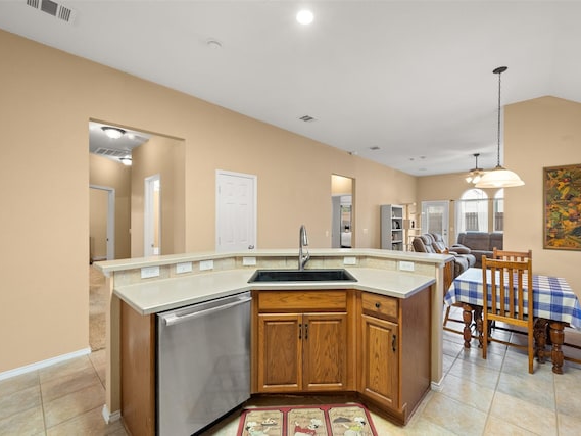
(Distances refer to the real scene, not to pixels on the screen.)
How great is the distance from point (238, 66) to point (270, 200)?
2.13 m

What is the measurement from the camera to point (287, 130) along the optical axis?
16.0 feet

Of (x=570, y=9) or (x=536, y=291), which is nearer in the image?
(x=570, y=9)

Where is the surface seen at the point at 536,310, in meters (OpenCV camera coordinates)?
(2.19, 0.82, 2.34)

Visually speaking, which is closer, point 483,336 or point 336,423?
point 336,423

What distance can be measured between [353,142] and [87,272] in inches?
187

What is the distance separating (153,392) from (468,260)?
6.86 m

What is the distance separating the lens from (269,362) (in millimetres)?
1926

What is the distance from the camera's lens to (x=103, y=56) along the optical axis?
281 cm

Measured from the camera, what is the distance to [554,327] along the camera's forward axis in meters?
2.30

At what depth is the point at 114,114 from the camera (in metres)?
3.04

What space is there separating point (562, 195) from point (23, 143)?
5782mm

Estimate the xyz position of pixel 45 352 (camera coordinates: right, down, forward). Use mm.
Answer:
(-2233, 1231, 2648)

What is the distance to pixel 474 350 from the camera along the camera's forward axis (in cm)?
272

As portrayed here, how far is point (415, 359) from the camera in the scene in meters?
1.87

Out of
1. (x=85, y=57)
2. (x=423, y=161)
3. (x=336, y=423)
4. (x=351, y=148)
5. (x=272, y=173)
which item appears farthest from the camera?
(x=423, y=161)

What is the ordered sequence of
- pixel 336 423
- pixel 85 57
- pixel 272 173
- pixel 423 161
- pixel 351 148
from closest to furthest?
pixel 336 423, pixel 85 57, pixel 272 173, pixel 351 148, pixel 423 161

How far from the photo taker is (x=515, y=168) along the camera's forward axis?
3.58 meters

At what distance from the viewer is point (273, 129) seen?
464 centimetres

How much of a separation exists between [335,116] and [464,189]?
6495 mm

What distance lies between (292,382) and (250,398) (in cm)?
39

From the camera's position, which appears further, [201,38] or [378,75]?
[378,75]

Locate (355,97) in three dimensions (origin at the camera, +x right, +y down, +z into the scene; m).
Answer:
(0.86, -1.57, 3.55)
